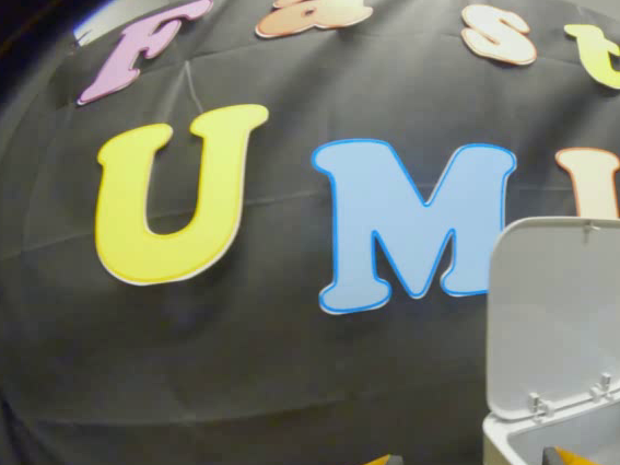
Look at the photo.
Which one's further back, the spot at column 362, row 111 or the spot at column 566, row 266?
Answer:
The spot at column 362, row 111.
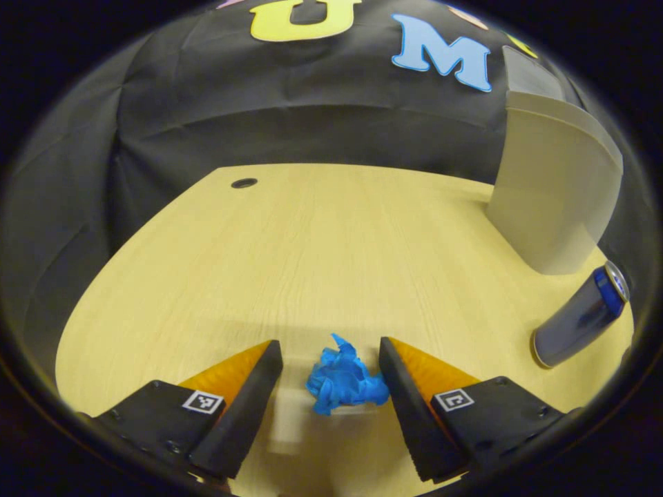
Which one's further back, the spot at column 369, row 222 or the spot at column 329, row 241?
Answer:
The spot at column 369, row 222.
